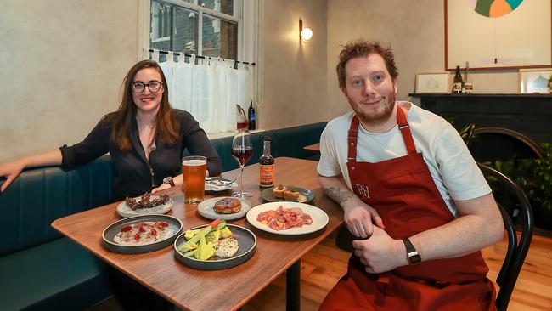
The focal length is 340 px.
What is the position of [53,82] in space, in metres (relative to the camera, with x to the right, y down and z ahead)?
(-1.41, -0.46, 2.17)

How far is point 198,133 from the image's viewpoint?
6.66 feet

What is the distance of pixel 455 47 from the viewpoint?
4.12 m

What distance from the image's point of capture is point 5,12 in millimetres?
1930

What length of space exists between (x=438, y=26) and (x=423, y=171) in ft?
12.4

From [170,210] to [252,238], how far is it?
43cm

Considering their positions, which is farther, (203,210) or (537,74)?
(537,74)

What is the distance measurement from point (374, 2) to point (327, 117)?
67.2 inches

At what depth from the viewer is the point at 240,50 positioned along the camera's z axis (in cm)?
382

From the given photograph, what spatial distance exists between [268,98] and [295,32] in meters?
1.05

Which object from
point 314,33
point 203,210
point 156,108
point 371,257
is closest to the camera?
point 371,257

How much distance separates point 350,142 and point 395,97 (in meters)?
0.23

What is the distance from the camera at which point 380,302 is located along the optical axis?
3.63ft

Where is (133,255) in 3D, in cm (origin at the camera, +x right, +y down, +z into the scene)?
(-40, 28, 97)

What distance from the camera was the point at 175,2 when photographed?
3018 millimetres

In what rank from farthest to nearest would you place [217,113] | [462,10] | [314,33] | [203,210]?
1. [314,33]
2. [462,10]
3. [217,113]
4. [203,210]

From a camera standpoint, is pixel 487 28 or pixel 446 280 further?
pixel 487 28

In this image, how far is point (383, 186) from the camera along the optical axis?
3.95 ft

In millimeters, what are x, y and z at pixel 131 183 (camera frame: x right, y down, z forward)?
(-807, 159, 1905)

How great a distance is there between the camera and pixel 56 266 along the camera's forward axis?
161 centimetres

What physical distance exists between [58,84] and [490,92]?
170 inches

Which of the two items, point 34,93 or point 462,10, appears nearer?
point 34,93

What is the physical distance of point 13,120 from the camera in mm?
2021
